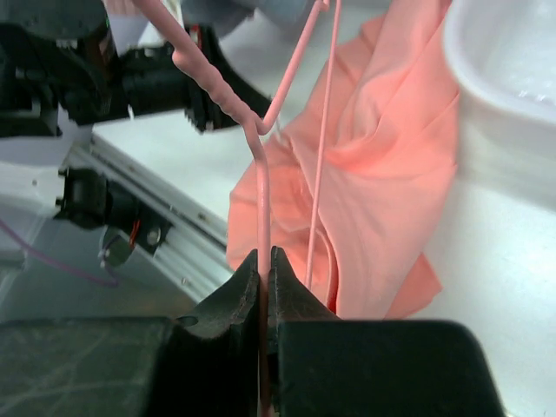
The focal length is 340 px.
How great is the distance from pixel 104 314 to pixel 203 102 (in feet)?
1.549

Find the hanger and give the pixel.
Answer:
(261,191)

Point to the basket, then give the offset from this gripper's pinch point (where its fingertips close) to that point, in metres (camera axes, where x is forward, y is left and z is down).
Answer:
[512,60], offset (0.246, -0.277, -0.195)

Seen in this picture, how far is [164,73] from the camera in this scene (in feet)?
0.999

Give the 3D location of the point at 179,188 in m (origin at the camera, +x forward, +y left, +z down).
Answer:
(0.597, 0.174, -0.038)

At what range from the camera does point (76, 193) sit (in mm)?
500

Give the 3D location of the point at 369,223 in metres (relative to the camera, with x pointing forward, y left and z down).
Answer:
(0.338, -0.089, 0.013)

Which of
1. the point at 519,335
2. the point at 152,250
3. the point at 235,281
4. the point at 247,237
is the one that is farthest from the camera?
the point at 152,250

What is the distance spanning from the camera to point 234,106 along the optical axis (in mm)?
112

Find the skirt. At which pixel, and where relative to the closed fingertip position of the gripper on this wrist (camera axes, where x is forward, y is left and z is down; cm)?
(391, 156), offset (24.1, -13.2, -8.1)

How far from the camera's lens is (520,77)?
38.8cm

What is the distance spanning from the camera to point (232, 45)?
61.6 centimetres

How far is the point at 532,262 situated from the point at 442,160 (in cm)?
14.0

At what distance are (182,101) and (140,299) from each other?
38.7 centimetres

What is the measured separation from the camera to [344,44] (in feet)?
1.556

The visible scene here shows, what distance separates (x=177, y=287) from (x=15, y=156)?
0.478 m

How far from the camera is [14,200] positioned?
45.7 centimetres

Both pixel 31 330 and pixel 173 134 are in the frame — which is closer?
pixel 31 330

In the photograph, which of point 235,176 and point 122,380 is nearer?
point 122,380

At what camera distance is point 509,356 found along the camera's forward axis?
1.122 ft
